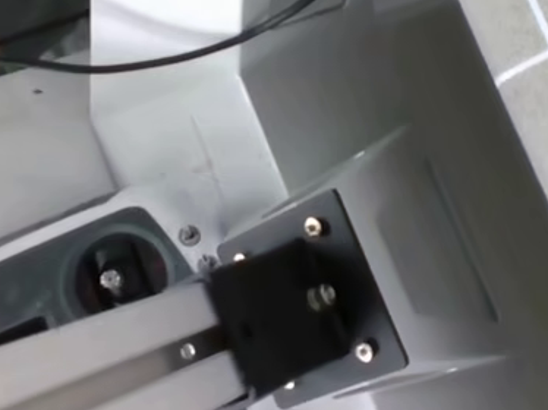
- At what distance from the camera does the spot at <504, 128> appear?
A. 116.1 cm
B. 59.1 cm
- B.
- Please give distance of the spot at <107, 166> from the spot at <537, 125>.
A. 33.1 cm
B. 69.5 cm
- A.
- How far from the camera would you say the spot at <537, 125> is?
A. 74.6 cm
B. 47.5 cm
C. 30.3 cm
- C.
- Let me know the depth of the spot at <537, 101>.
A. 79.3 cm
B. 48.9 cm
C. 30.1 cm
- C.
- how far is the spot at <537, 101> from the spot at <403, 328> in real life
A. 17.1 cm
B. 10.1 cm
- B.
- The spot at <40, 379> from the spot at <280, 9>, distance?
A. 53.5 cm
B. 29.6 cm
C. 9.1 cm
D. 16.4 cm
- B.
